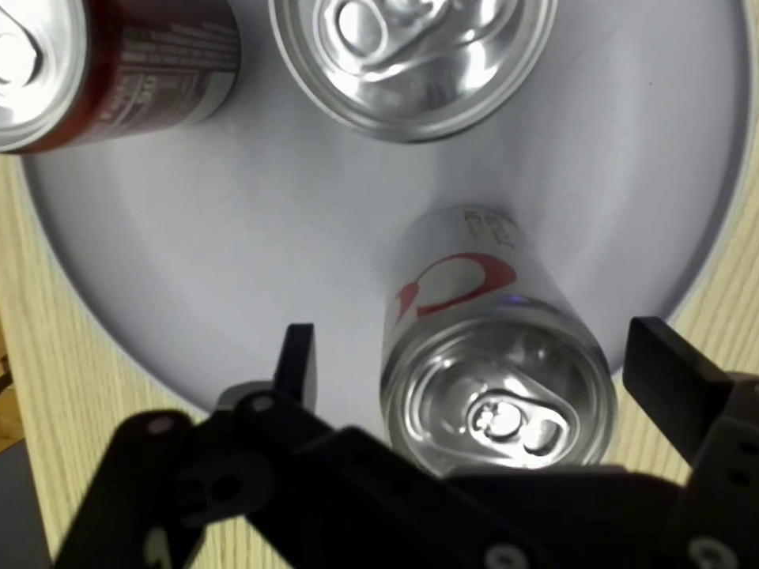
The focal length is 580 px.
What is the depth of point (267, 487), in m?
0.11
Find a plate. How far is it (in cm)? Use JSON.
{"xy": [207, 238], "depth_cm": 23.8}
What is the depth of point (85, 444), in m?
0.28
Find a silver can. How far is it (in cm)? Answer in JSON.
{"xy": [496, 364], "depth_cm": 13.2}
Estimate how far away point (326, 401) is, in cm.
25.5
